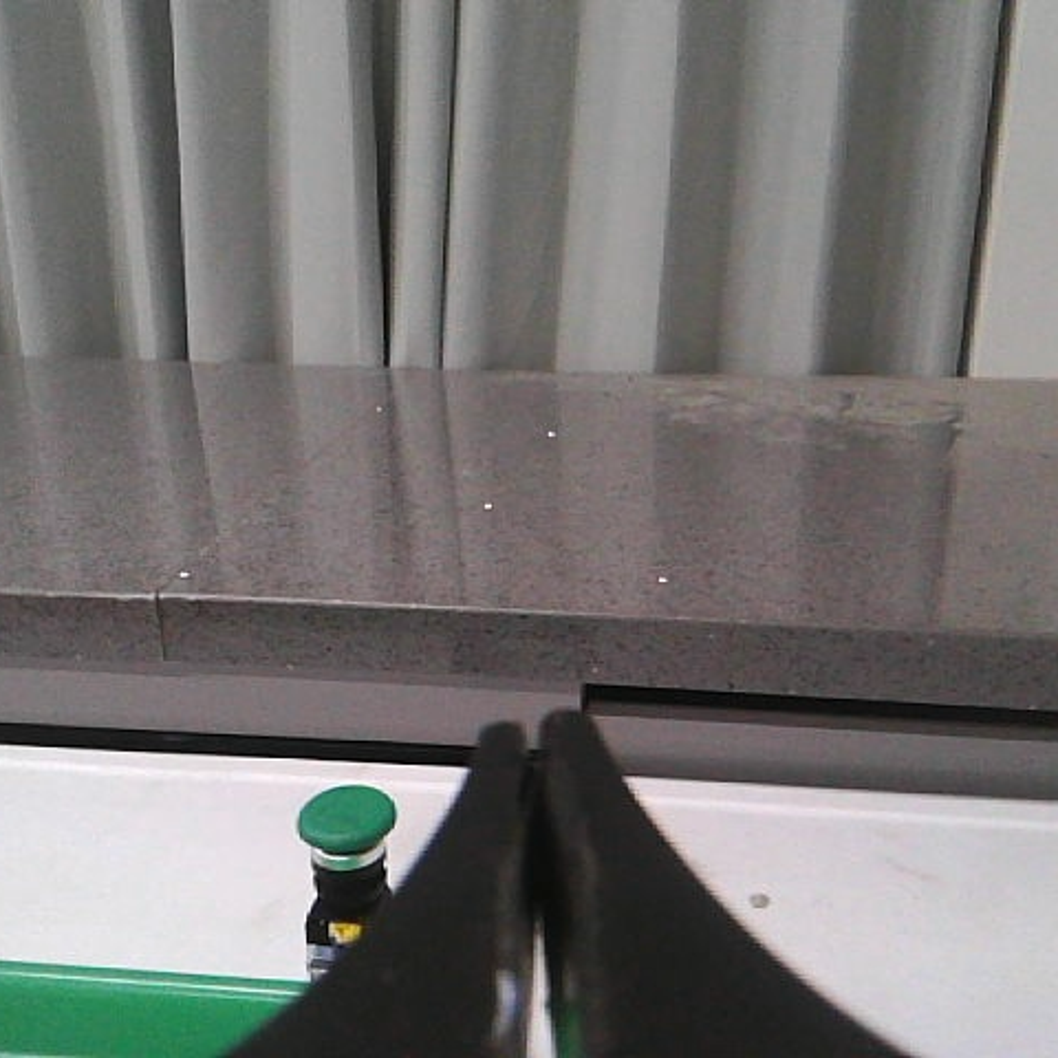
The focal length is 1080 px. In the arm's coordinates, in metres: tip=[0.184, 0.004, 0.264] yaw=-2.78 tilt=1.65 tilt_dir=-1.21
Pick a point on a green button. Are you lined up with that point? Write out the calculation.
Green button: at (344, 821)
Spot straight below the gripper: below the image
Offset right in the image ≈ -0.074 m
Offset up in the image ≈ 0.265 m
Image right, in the arm's axes = (cos(yaw), sin(yaw)) = (cos(-2.78), sin(-2.78)) = (-0.935, -0.354)
Image up, in the arm's axes = (-sin(yaw), cos(yaw)) = (0.354, -0.935)
Move = offset right × image right + offset up × image up = -0.074 × (-0.935, -0.354) + 0.265 × (0.354, -0.935) = (0.163, -0.222) m
Target = tip + move = (0.184, 0.004) + (0.163, -0.222) = (0.347, -0.218) m
Distance to move = √(0.163² + (-0.222)²) = 0.275 m
Lined up (within 0.02 m)? 0.275 ≥ 0.02, so no
